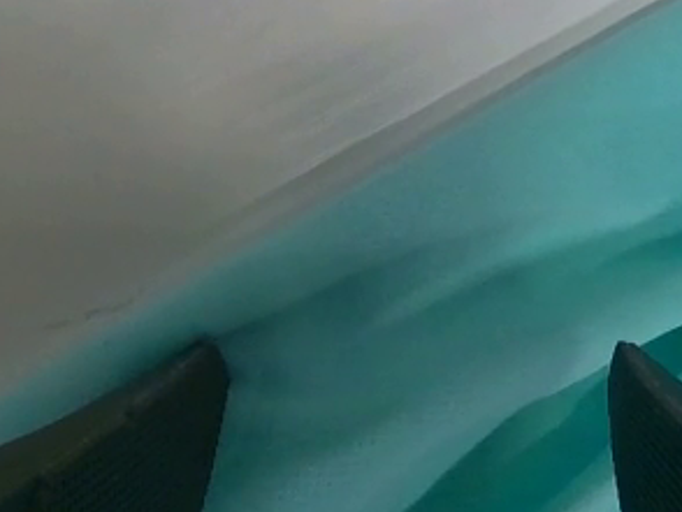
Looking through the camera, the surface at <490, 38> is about 16.4 centimeters away.
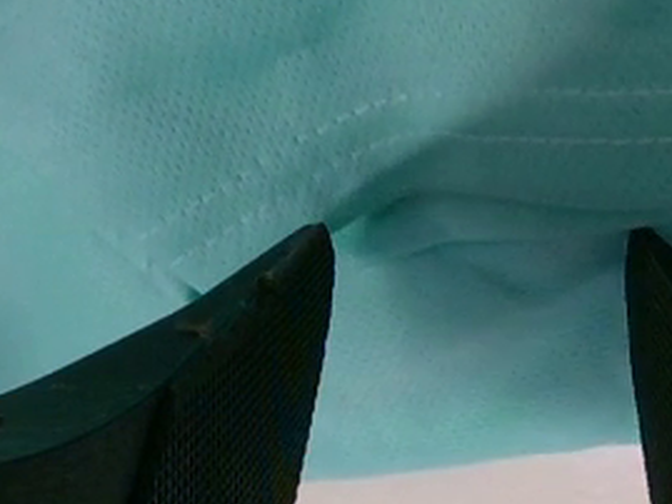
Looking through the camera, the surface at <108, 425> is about 8.3 centimeters away.
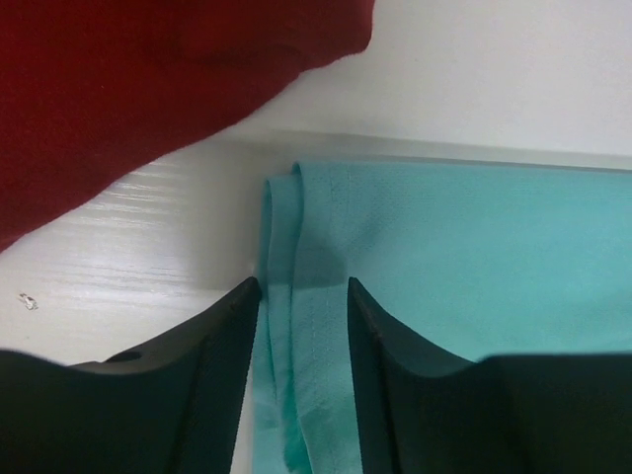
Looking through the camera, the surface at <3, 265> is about 13.3 centimeters away.
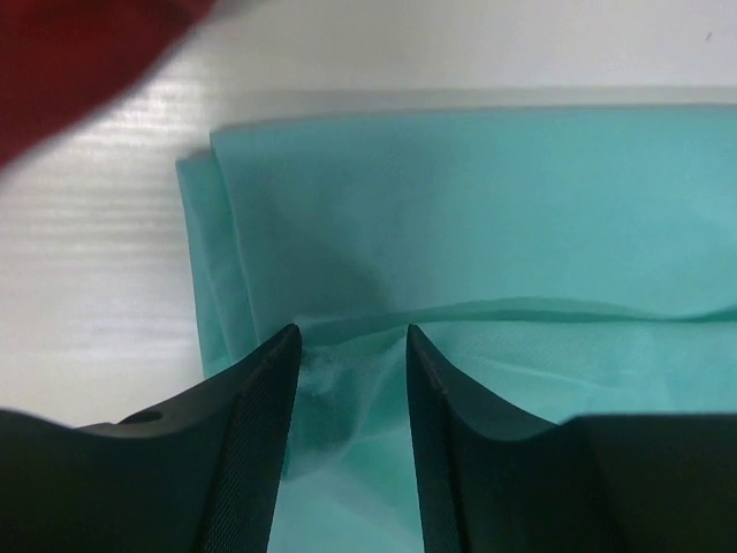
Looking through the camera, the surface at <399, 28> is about 12.4 centimeters away.
